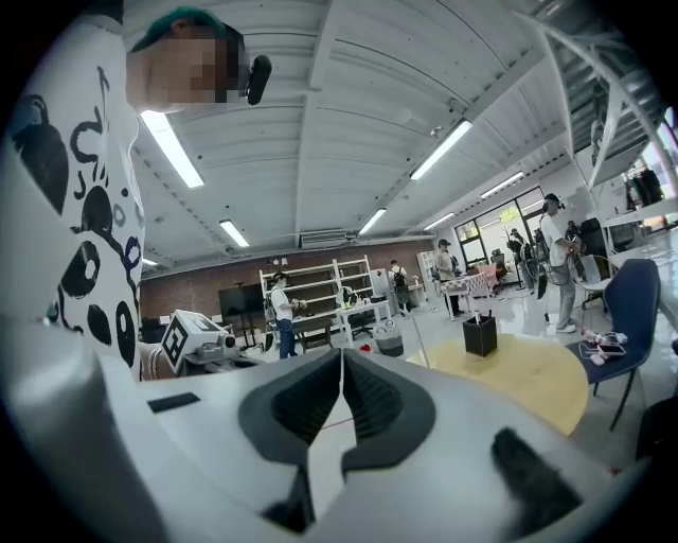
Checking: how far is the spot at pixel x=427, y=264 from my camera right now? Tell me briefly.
The spot at pixel x=427, y=264 is at a depth of 5.054 m.
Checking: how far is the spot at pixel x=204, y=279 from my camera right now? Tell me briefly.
The spot at pixel x=204, y=279 is at a depth of 4.019 m.
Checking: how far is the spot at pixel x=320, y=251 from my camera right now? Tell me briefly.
The spot at pixel x=320, y=251 is at a depth of 4.944 m.
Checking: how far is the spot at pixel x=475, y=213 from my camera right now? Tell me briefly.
The spot at pixel x=475, y=213 is at a depth of 4.339 m.
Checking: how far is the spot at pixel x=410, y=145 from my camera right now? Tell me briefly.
The spot at pixel x=410, y=145 is at a depth of 2.006 m.
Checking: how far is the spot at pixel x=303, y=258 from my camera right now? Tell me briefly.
The spot at pixel x=303, y=258 is at a depth of 4.826 m.
